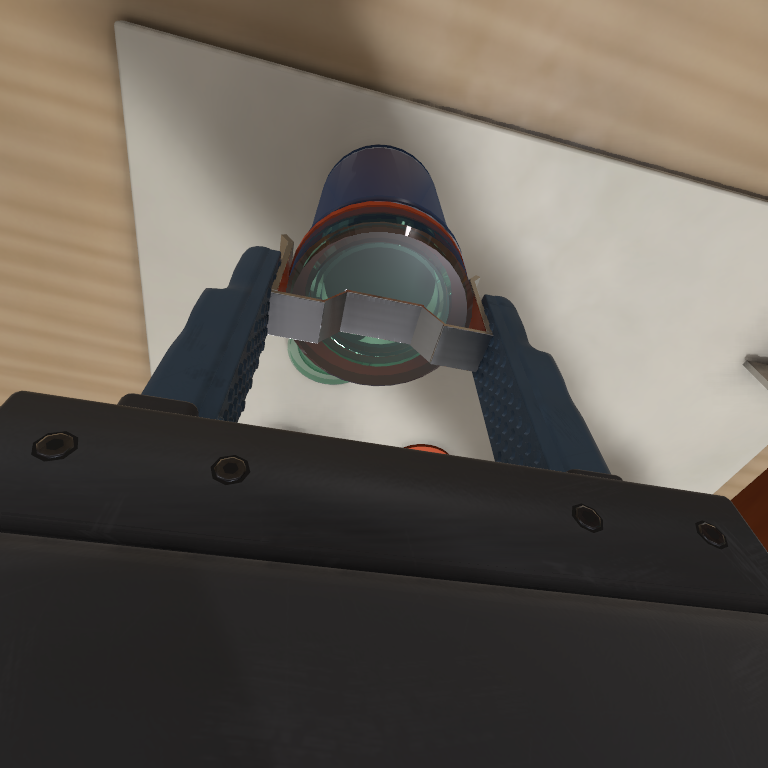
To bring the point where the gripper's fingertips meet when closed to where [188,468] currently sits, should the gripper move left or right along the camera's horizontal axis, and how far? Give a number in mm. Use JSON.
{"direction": "left", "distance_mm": 23}

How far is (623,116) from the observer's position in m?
0.241

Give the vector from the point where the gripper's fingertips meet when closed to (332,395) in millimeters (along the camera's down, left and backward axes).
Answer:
(36, 38, -201)

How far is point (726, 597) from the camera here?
6.2 centimetres

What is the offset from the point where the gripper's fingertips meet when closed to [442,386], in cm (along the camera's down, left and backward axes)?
(2.9, -4.5, -19.6)

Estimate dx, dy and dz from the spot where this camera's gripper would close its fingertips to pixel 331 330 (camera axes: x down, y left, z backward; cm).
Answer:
(1.1, 1.4, 1.2)

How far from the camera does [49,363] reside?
34.1 cm

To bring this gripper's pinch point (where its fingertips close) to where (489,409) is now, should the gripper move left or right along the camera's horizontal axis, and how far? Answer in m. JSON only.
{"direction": "right", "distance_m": 0.031}

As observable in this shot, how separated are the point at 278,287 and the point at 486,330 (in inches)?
2.39

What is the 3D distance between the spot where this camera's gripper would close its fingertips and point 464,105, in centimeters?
15.1

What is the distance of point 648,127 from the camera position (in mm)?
244

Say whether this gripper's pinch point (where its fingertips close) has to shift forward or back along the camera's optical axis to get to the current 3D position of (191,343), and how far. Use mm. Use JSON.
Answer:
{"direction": "back", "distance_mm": 54}

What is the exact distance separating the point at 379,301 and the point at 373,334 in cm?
1.2

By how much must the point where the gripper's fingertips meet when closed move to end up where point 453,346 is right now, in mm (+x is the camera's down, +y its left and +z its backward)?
(16, -22, 14)

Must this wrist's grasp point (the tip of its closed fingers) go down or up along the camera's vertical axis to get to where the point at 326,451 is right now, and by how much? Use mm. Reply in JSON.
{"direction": "down", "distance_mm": 37}

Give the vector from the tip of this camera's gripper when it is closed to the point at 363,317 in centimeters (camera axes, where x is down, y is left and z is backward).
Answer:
(0.7, 0.5, 1.1)

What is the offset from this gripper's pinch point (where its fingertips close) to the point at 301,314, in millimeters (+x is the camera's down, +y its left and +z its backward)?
(8, 22, 22)

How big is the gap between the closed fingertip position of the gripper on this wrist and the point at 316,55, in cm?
15.4

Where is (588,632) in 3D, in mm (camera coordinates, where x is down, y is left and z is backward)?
(28, -23, -52)
